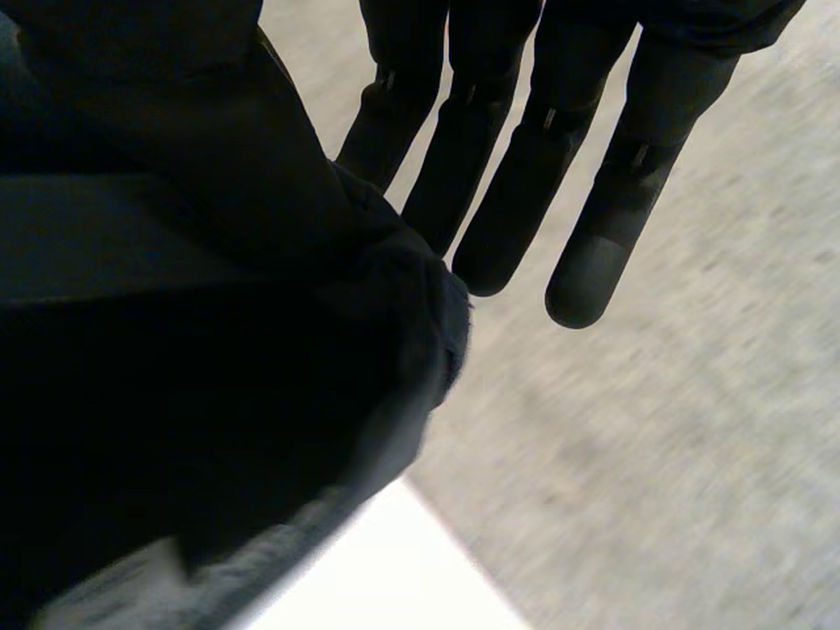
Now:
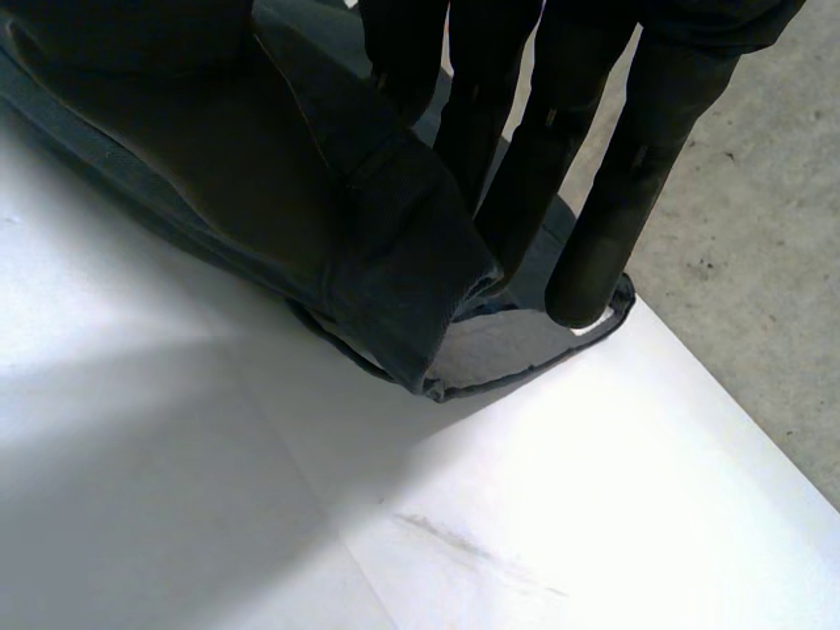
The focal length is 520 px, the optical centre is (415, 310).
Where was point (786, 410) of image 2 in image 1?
[473, 516]
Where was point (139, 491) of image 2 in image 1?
out of view
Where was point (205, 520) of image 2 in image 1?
out of view
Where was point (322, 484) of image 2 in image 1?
out of view
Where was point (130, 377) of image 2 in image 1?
out of view
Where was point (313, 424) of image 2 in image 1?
out of view
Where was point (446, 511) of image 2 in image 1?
out of view
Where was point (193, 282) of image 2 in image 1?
out of view
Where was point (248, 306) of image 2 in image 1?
out of view
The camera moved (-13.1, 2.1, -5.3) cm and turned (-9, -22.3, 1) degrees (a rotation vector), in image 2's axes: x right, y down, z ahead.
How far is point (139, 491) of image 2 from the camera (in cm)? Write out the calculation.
Match in image 1: out of view, so can't triangulate
Estimated depth: about 20.8 cm
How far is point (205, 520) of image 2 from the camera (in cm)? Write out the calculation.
Match in image 1: out of view, so can't triangulate
Estimated depth: about 21.3 cm
